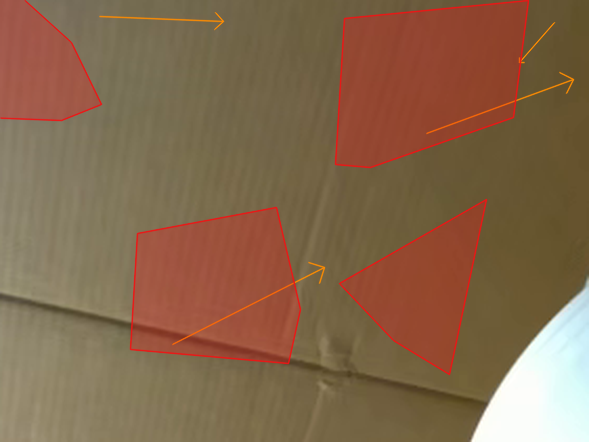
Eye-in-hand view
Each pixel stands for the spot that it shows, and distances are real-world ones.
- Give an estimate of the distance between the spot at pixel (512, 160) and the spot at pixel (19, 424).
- 42.9 cm
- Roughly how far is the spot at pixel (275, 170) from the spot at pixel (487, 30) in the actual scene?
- 17.0 cm
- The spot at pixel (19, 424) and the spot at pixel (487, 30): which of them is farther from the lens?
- The spot at pixel (19, 424)
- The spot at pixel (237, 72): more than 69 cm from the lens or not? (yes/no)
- No
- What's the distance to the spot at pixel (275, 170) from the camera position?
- 48.6 cm
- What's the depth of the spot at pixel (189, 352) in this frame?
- 53.8 cm
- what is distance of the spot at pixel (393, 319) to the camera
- 51.5 cm
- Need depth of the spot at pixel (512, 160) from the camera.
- 46.6 cm
